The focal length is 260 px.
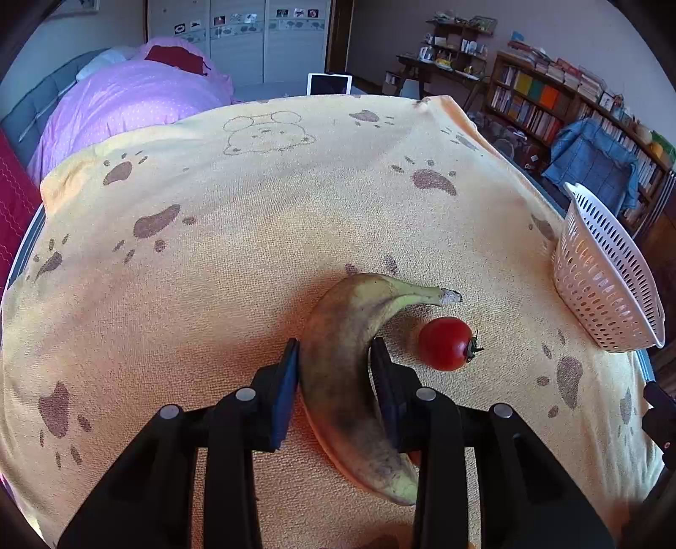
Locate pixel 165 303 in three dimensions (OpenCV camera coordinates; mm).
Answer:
(-97, 14, 126)

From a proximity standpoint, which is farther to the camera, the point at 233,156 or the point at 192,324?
the point at 233,156

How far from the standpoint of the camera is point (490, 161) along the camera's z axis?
29.5 cm

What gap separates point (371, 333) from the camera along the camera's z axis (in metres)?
0.115

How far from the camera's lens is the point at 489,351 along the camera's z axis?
5.44 inches

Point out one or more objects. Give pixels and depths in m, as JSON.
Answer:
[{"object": "tomato", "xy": [445, 344], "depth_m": 0.115}, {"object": "towel-covered bench", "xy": [254, 236], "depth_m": 0.157}, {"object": "banana", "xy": [350, 372], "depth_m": 0.102}]

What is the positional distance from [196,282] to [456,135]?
0.377 metres

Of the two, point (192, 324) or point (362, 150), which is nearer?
point (192, 324)

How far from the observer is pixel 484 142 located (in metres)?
0.323

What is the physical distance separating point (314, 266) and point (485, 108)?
2.456 metres

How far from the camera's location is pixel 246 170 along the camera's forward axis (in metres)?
0.205

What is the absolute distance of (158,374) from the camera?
10.7 centimetres

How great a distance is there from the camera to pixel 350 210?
0.185 meters

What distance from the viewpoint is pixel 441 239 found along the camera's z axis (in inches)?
7.21

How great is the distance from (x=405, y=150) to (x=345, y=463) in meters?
0.278

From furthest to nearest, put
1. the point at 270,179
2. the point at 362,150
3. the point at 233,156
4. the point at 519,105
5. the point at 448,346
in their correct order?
1. the point at 519,105
2. the point at 362,150
3. the point at 233,156
4. the point at 270,179
5. the point at 448,346

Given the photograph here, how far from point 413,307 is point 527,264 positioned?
0.433 feet

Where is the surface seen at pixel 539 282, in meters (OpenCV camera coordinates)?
(0.179, 0.004, 0.176)
